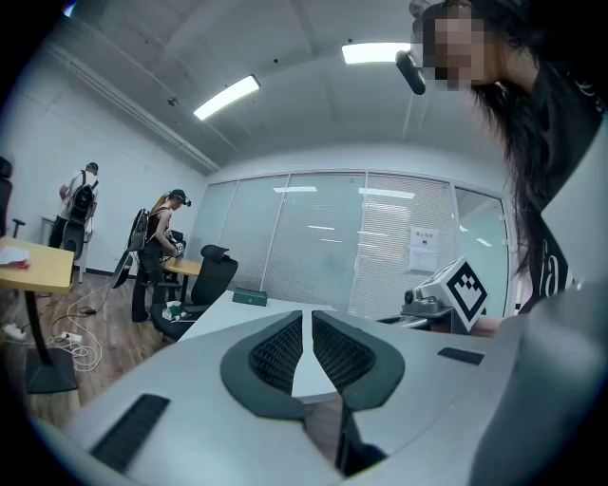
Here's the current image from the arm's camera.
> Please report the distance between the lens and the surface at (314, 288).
5.0 feet.
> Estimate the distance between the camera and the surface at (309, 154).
6.6 feet.
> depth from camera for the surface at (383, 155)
5.3 feet.
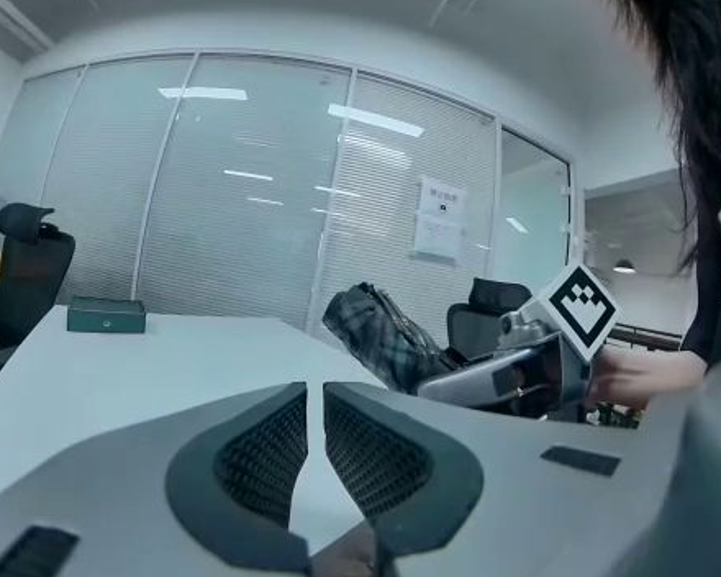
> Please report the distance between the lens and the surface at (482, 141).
5.0 feet.
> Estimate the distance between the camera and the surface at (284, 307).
4.3 feet.
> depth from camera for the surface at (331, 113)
4.2 feet.
